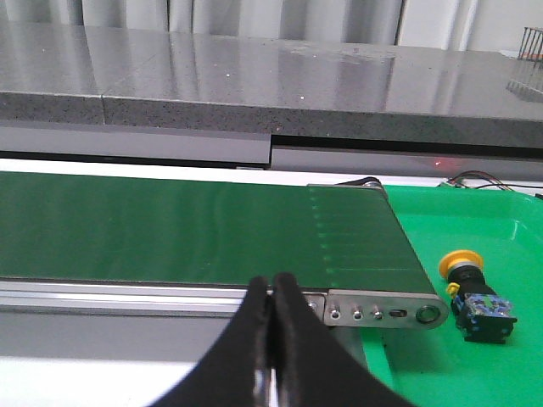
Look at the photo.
### Find the green conveyor belt and give the pixel.
column 170, row 224

### closer to camera: the metal roller bracket near column 386, row 313 or point column 277, row 203? Reply in plain English.
The metal roller bracket near column 386, row 313, by the look of it.

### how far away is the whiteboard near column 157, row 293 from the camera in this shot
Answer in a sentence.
I can't tell, because I don't see any whiteboard.

